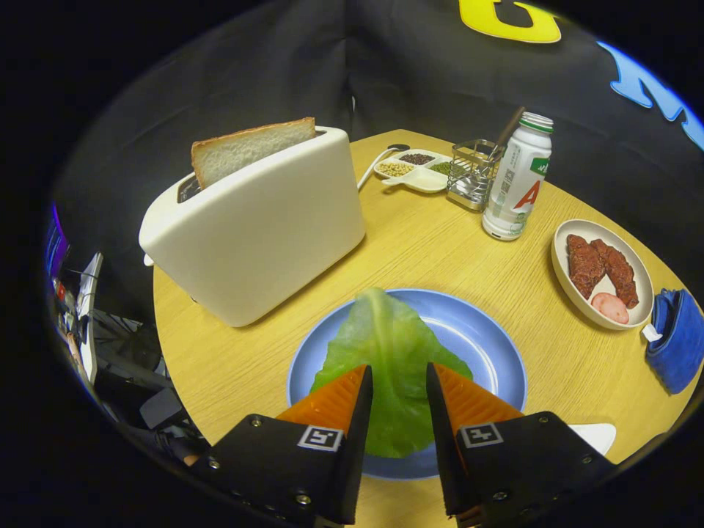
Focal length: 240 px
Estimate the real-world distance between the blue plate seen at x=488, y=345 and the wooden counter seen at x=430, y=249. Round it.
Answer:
16 cm.
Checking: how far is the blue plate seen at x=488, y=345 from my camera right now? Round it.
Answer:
18 cm.
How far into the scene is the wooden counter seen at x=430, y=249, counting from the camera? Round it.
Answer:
30 cm.
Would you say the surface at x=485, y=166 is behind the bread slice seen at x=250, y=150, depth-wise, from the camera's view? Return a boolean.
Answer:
True
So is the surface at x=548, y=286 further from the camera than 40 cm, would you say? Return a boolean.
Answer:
False
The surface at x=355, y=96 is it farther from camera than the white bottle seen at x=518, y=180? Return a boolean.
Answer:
True
